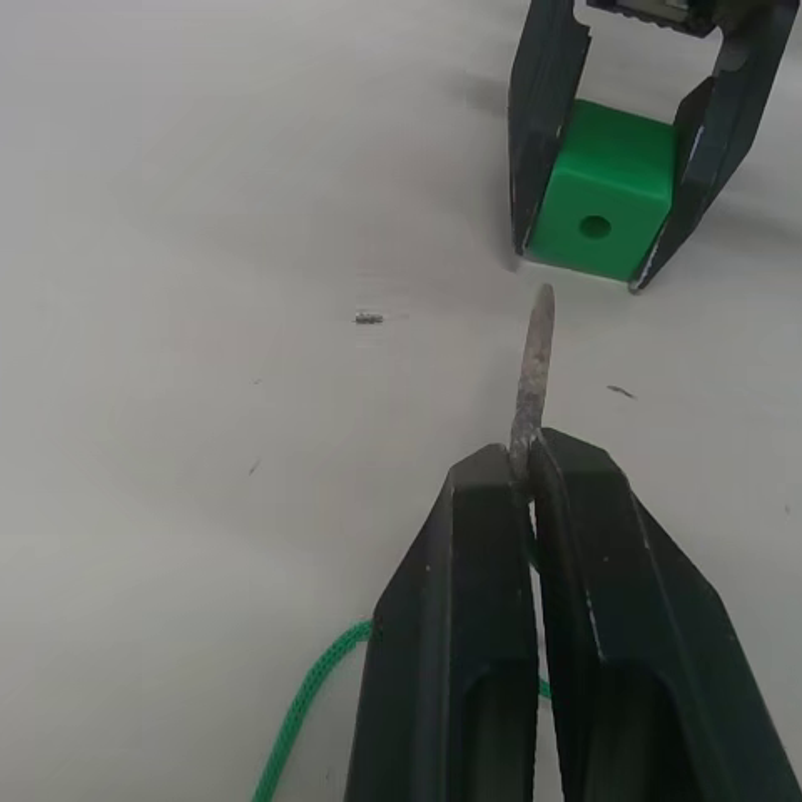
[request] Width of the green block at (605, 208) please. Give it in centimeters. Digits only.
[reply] 2.9
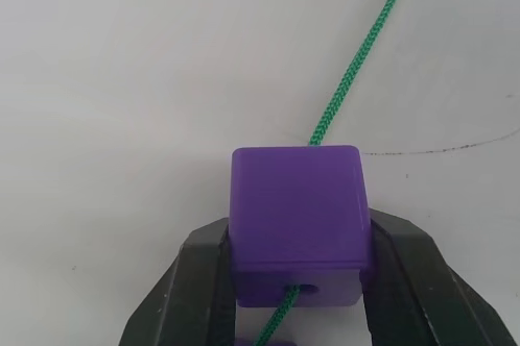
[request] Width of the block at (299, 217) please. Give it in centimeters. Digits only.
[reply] 2.8
